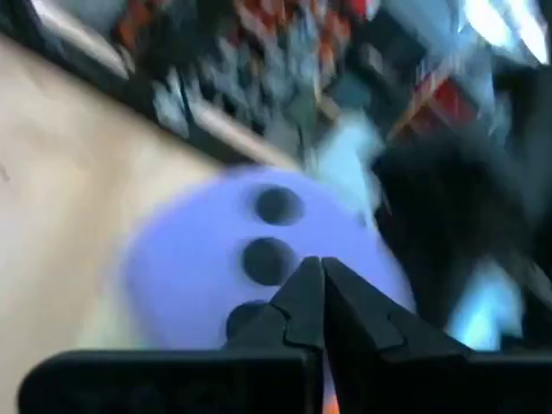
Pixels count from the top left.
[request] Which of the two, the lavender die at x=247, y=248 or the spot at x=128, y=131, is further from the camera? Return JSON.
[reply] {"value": "spot at x=128, y=131"}
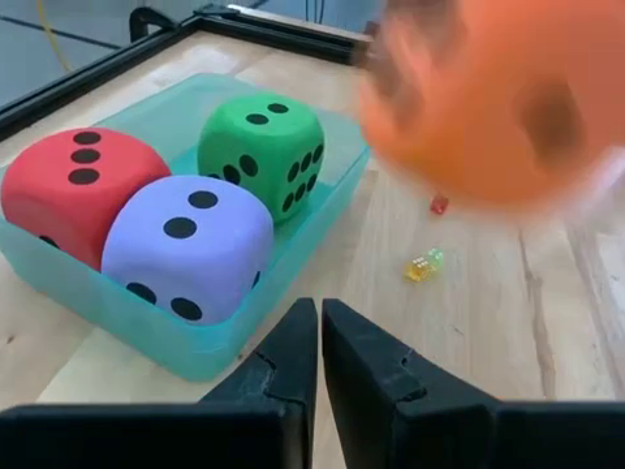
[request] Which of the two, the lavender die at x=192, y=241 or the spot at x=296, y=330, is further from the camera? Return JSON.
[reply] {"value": "lavender die at x=192, y=241"}
